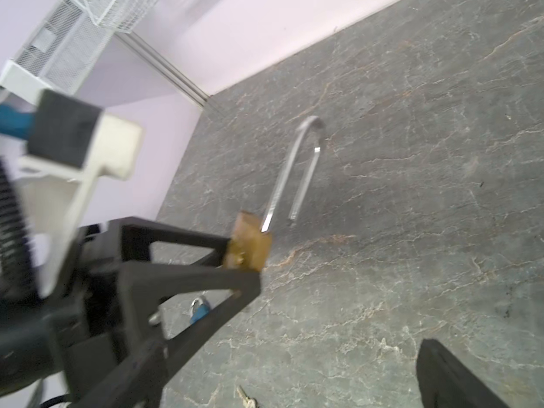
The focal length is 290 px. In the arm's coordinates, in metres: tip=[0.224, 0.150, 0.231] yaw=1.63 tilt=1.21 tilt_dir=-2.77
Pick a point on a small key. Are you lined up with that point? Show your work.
Small key: at (249, 402)
Spot straight below the gripper: (462, 392)
Error right in the picture ≈ -0.238 m
Error up in the picture ≈ 0.001 m
Picture right, in the arm's axes = (cos(yaw), sin(yaw)) = (cos(1.63), sin(1.63)) = (-0.059, 0.998)
Picture up, in the arm's axes = (-sin(yaw), cos(yaw)) = (-0.998, -0.059)
Move = error right × picture right + error up × picture up = -0.238 × (-0.059, 0.998) + 0.001 × (-0.998, -0.059) = (0.013, -0.238) m
Goal = tip + move = (0.224, 0.150) + (0.013, -0.238) = (0.237, -0.088) m
Distance to move = √(0.013² + (-0.238)²) = 0.238 m
Lined up (within 0.02 m)? 0.238 ≥ 0.02, so no
